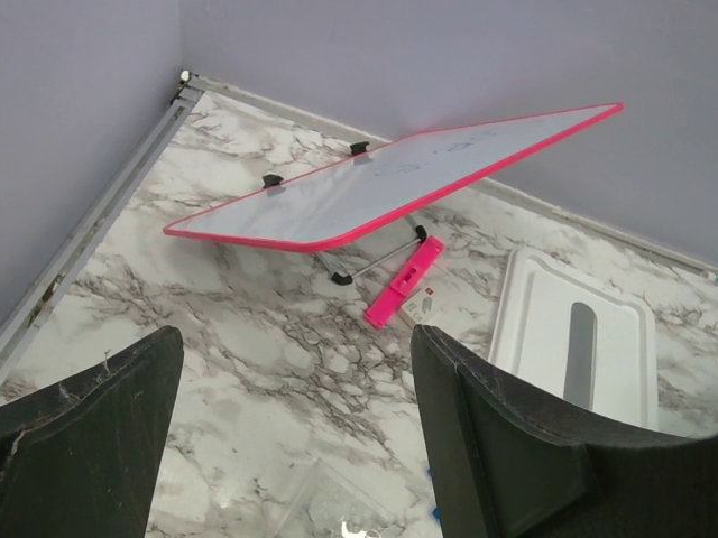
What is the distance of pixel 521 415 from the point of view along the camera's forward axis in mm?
81

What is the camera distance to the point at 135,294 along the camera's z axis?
1.618 feet

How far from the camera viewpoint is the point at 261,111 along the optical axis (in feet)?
2.311

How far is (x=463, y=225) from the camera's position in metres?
0.692

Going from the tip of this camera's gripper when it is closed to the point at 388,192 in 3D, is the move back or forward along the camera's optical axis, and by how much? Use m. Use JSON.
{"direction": "forward", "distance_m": 0.239}

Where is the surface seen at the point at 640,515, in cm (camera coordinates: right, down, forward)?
(3.0, 2.6, 5.3)

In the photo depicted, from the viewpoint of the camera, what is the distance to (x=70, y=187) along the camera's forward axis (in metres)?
0.518

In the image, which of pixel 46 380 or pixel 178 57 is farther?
pixel 178 57

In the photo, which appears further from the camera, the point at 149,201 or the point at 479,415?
the point at 149,201

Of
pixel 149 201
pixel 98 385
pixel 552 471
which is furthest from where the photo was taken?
pixel 149 201

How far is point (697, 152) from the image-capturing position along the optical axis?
2.200 ft

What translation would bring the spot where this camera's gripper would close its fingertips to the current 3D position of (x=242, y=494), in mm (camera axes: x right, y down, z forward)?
(-85, 181, 274)

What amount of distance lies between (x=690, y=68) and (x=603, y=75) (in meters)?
0.089

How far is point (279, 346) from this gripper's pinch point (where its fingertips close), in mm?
374

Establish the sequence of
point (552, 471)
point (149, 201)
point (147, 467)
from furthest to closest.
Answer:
point (149, 201) > point (147, 467) > point (552, 471)

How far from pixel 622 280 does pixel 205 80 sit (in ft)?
2.231

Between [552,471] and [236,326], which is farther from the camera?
[236,326]

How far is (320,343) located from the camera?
526 mm

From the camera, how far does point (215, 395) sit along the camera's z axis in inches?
18.21

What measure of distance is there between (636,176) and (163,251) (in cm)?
65.1

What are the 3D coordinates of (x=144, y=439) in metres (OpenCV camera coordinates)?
(-0.050, 0.040, 0.109)

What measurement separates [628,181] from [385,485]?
1.833ft

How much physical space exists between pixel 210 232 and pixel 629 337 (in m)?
0.544

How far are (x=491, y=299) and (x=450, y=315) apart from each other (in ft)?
0.227

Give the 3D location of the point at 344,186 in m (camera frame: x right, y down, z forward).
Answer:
(-0.015, -0.080, 0.473)

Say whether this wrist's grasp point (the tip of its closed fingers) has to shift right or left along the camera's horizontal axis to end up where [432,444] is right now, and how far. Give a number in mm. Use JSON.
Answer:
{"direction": "right", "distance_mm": 37}

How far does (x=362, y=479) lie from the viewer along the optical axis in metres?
0.461
